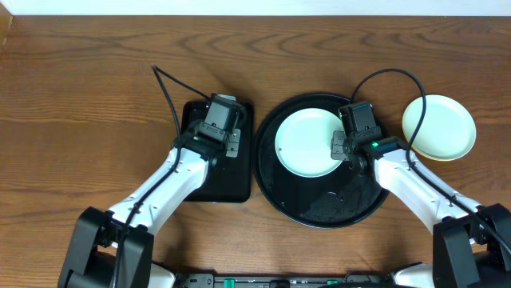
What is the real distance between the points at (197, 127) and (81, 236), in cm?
38.4
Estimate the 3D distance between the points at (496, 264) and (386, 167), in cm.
19.7
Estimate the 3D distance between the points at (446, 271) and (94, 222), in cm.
43.2
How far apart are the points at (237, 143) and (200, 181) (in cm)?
21.4
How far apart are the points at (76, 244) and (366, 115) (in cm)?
51.6
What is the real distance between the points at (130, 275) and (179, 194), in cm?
14.0
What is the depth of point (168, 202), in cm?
50.2
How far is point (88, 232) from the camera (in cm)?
43.2
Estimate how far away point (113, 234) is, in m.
0.464
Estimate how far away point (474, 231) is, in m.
0.469
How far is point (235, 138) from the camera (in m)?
0.789
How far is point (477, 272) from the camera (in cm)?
43.1
